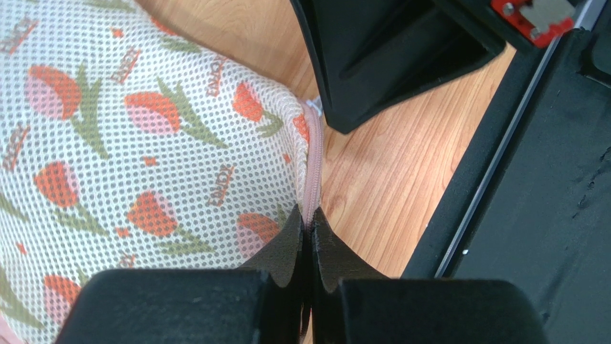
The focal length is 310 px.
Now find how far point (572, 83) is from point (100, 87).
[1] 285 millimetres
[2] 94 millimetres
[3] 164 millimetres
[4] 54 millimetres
[1]
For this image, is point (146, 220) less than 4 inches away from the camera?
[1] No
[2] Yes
[1]
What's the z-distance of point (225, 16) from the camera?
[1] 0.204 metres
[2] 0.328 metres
[1]
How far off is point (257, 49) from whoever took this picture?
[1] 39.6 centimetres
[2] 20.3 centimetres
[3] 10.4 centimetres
[2]
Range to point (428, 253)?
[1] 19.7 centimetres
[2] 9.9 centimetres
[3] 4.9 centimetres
[1]
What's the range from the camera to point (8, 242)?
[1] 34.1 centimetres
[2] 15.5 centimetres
[2]
